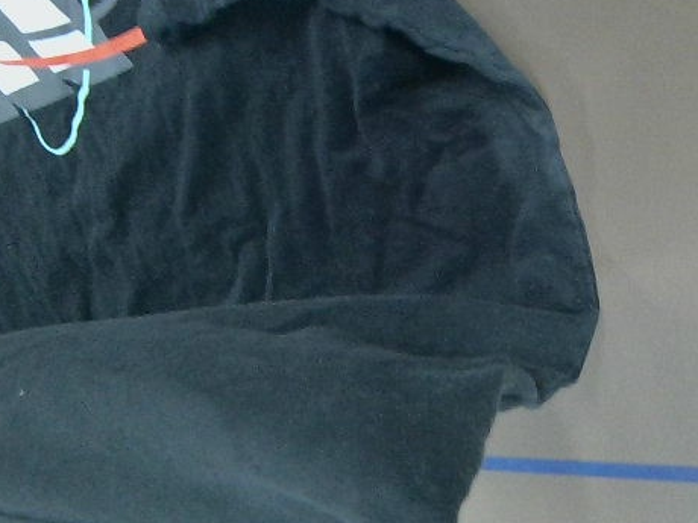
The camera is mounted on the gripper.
How far does the camera sit from the spot at (566,240)?
A) 30.6 cm
B) 14.1 cm

A

Tell me how much more distant the spot at (135,290) is than the spot at (694,338).
A) 13.9 cm
B) 3.7 cm
C) 26.9 cm
D) 7.2 cm

A

How far off is the spot at (571,446) from whoever took this picture?
A) 51.8 cm
B) 36.3 cm

B

Is the spot at (619,35) nearer to the point the photo was taken from than the spot at (78,209)?
A) No
B) Yes

B

How far from the camera would you say the spot at (610,294) is?
A) 31.2 cm
B) 18.8 cm

A

